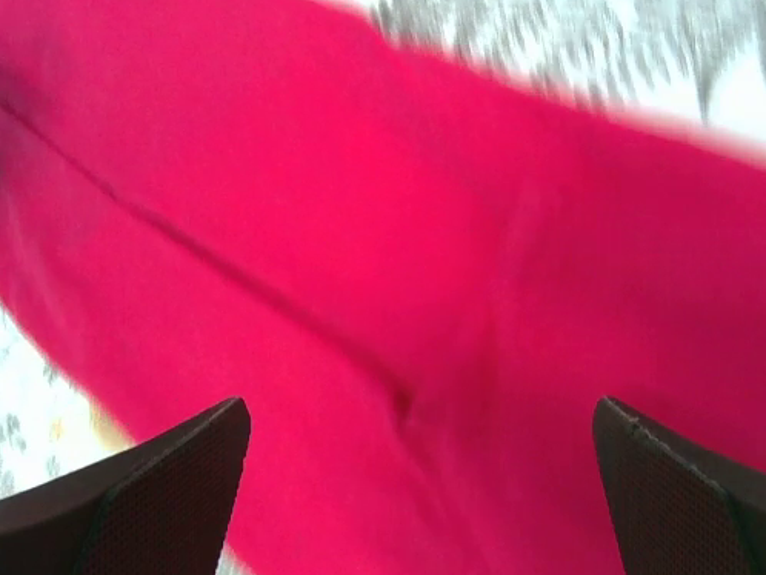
Moving straight along its axis, the tool tip reaches the level of the red cloth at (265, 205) after 130 millimeters.
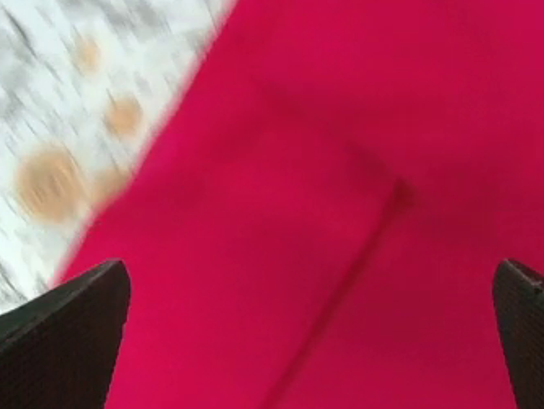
Moving straight along its axis, the tool tip reaches the level of the red cloth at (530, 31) after 135 millimeters.
